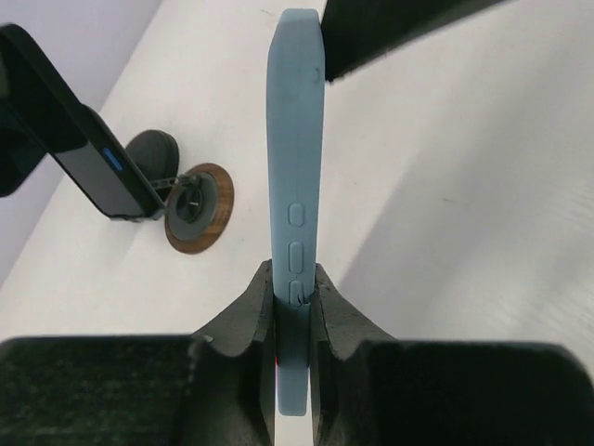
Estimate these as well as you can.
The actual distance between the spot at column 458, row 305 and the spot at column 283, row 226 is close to 0.17 meters.
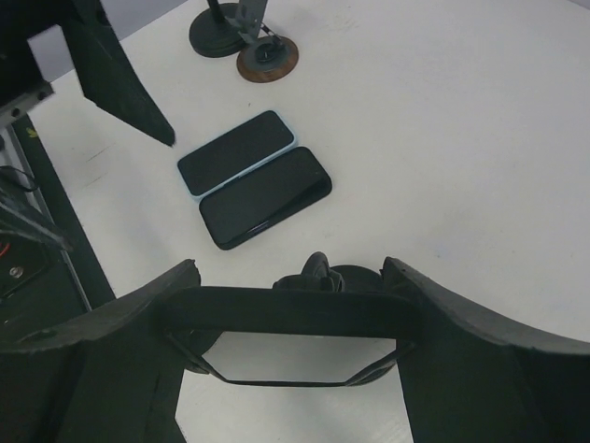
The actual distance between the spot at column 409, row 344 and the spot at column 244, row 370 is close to 0.07 meters.
